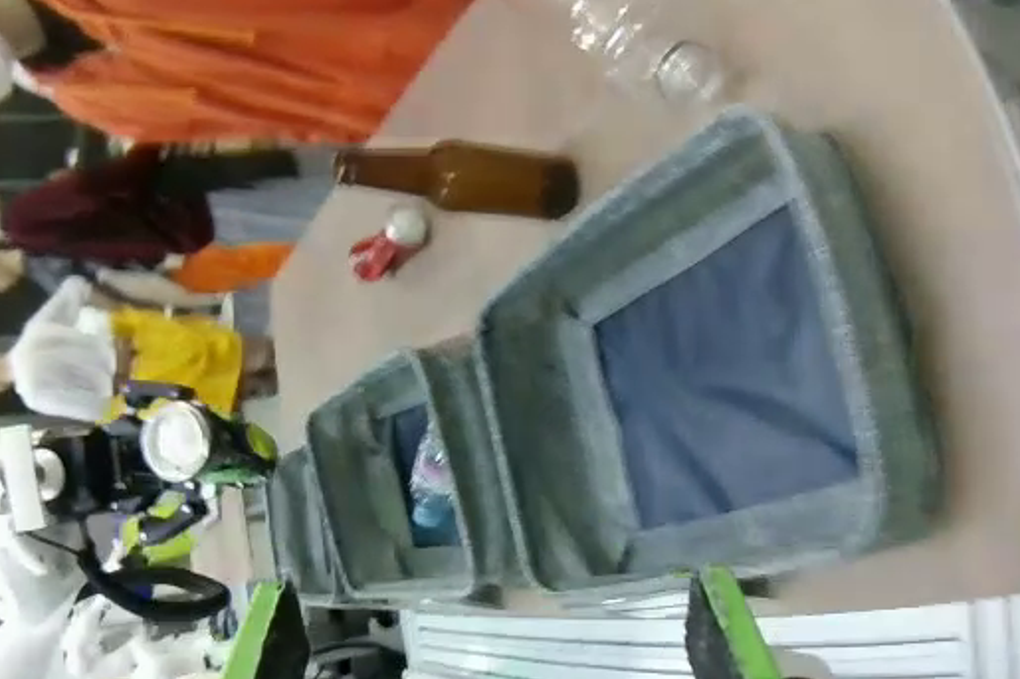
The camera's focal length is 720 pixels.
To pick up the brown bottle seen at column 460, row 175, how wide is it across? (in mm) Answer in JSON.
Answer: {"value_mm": 51}
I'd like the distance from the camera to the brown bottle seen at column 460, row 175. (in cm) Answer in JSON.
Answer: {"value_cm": 49.4}
